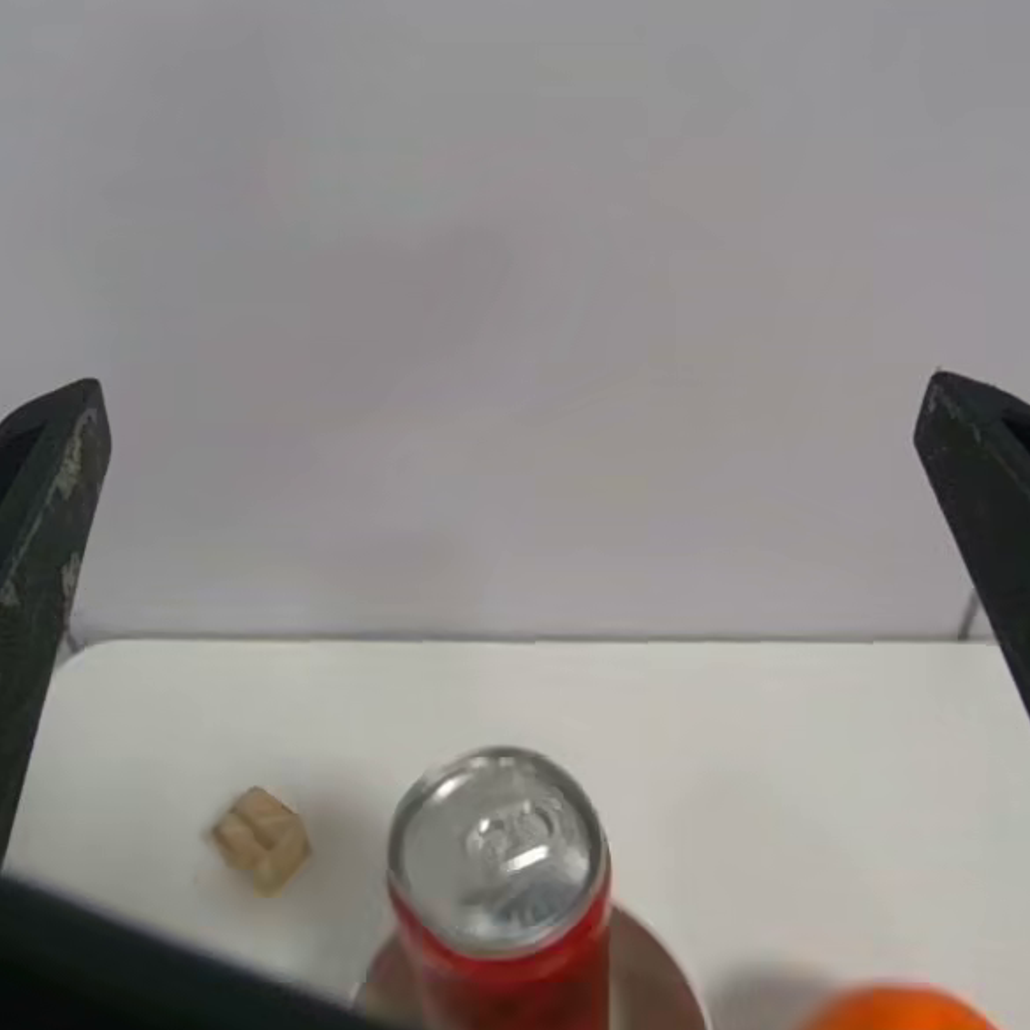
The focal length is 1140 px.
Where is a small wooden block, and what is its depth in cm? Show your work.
Pixel: (261, 844)
Edge pixels: (229, 808), (295, 871)
Apparent size = √((295 − 229)² + (871 − 808)²) = 91 px
Real size ≈ 3.6 cm
Depth = focal length × real size ÷ apparent size = 1140 × 3.6 ÷ 91 = 45.1 cm
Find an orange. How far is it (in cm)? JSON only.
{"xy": [881, 1011], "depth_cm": 32.2}
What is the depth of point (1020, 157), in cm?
32.6
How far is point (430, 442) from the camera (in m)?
0.43
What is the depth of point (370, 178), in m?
0.35
